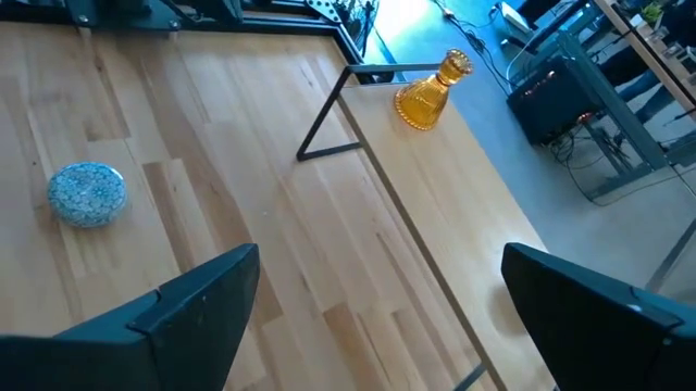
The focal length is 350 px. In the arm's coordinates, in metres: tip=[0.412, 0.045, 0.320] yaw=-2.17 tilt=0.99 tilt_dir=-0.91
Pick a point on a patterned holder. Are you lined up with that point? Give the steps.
Patterned holder: pixel (88, 197)
Where the gripper would land, going straight down: (230, 367)
Error right in the picture: about -0.166 m
Error up in the picture: about 0.135 m
Picture right, in the arm's axes = (cos(yaw), sin(yaw)) = (cos(-2.17), sin(-2.17)) = (-0.564, -0.826)
Picture up, in the arm's axes = (-sin(yaw), cos(yaw)) = (0.826, -0.564)
Move = error right * picture right + error up * picture up = -0.166 * (-0.564, -0.826) + 0.135 * (0.826, -0.564) = (0.205, 0.061) m
Target = tip + move = (0.412, 0.045) + (0.205, 0.061) = (0.617, 0.106) m
Distance to move = sqrt(0.205^2 + 0.061^2) = 0.214 m
Lined up (within 0.02 m)? 0.214 >= 0.02, so no
